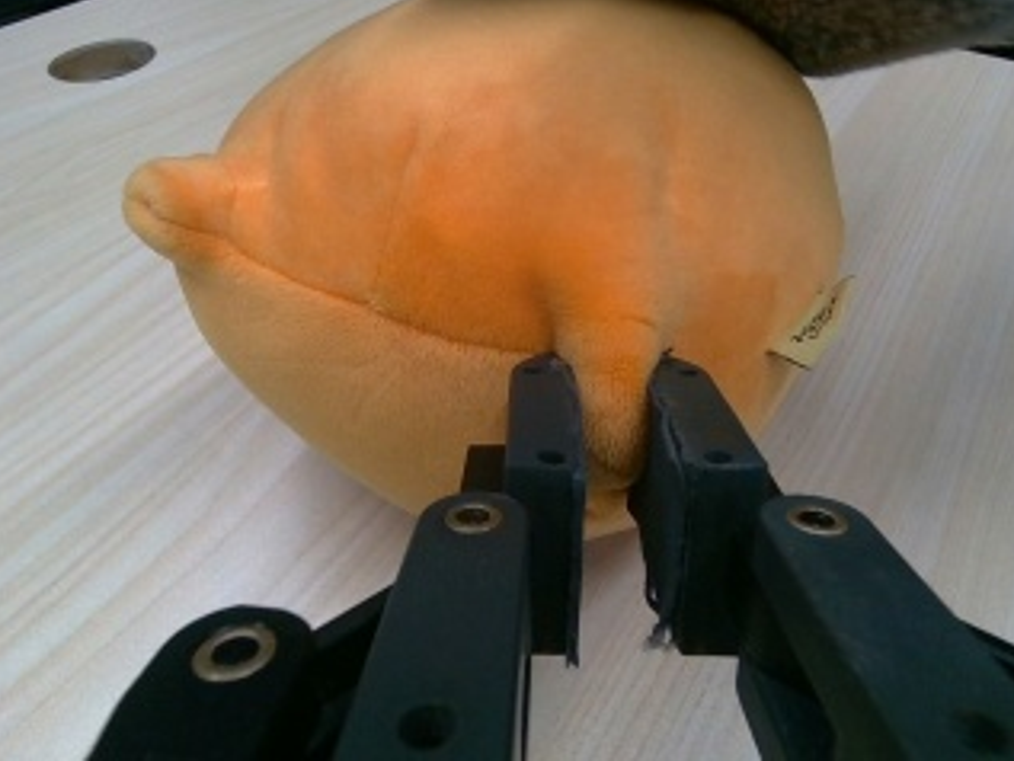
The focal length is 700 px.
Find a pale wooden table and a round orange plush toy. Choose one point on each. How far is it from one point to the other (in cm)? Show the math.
Pale wooden table: pixel (11, 410), depth ≈ 19.3 cm
Round orange plush toy: pixel (507, 235), depth ≈ 9.7 cm
Difference in the image plane ≈ 14.7 cm
Depth difference = 19.3 − 9.7 = 9.6 cm
Distance = √(difference in the image plane² + depth difference²) = √(14.7² + 9.6²) = 17.6 cm
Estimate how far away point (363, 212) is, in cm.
11.8
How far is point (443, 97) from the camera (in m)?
0.115
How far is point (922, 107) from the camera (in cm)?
31.0
